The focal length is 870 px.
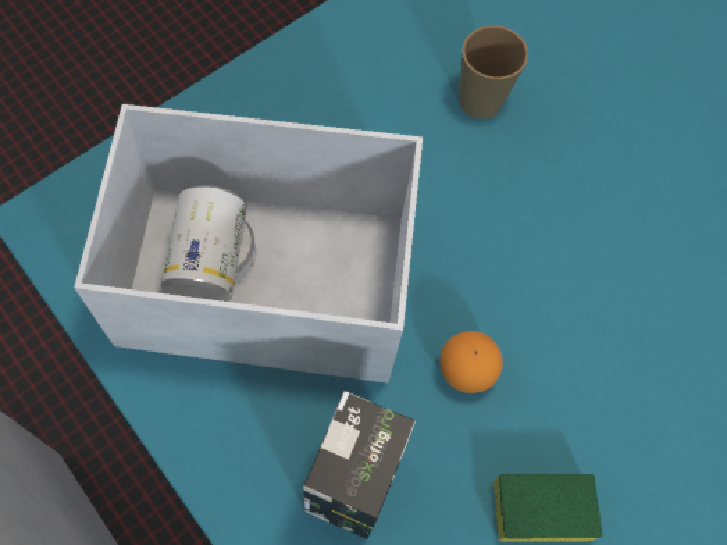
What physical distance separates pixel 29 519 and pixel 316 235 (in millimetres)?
534

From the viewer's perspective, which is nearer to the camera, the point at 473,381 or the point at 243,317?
the point at 243,317

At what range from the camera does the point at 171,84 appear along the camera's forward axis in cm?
213.8

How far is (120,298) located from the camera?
0.785m

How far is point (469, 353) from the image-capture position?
0.886 meters

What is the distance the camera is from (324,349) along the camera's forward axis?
2.794 feet

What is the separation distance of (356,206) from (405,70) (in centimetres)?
21.1

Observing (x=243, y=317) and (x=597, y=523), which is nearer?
(x=243, y=317)

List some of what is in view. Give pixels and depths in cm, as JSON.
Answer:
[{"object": "box", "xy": [356, 465], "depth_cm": 74.0}, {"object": "cup", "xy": [491, 60], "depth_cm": 104.5}, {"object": "sponge", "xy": [546, 508], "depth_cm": 85.5}, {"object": "can", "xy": [205, 243], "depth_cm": 86.1}]

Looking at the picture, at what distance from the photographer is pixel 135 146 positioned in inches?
35.43

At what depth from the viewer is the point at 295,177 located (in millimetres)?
942

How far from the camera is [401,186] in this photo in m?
0.937

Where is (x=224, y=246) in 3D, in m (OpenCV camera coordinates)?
(-0.140, -0.026, 0.871)

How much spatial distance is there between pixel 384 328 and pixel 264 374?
0.668 feet

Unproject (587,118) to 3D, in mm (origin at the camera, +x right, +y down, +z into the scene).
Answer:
(267, -184, 1072)

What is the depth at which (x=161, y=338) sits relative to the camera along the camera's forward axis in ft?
2.897

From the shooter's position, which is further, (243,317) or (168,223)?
(168,223)

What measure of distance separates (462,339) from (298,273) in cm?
20.0
